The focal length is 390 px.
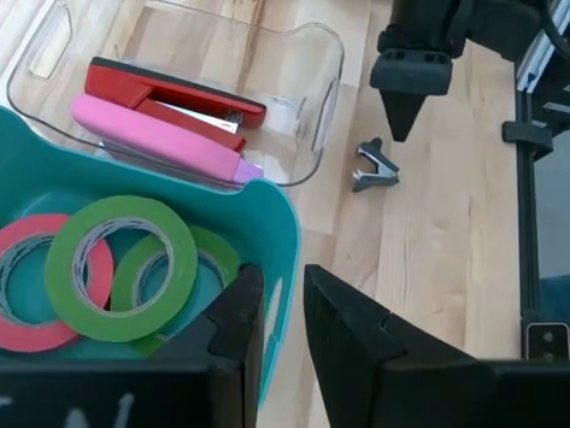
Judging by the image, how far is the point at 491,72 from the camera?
0.508 m

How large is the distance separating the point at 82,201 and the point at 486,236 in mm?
410

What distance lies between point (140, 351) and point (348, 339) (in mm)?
285

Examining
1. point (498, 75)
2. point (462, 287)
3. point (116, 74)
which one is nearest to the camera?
point (116, 74)

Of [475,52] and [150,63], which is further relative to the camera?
[475,52]

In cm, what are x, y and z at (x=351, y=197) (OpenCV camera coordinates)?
(6.7, -1.7, 41.3)

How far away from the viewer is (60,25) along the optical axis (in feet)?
1.416

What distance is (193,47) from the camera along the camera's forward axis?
1.479ft

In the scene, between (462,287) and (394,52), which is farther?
(462,287)

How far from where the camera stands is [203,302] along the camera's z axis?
33.9 centimetres

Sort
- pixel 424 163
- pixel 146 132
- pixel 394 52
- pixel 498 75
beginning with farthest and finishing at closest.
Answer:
pixel 498 75
pixel 424 163
pixel 146 132
pixel 394 52

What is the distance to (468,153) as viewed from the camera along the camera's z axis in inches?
18.09

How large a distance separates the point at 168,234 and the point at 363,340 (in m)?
0.274

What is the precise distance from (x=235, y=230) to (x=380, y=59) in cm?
17.9

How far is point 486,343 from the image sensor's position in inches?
15.17

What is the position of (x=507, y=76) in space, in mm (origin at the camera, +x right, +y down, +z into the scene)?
(276, -171, 511)

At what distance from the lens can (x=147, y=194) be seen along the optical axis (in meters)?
0.333

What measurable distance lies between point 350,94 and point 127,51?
26.2cm

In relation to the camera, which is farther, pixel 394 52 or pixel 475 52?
pixel 475 52

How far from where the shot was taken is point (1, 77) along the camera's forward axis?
39.7cm

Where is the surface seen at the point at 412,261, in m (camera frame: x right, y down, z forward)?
(0.126, 0.047, 0.401)

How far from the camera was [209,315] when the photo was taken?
7.3 centimetres

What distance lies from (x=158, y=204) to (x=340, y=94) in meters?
0.253
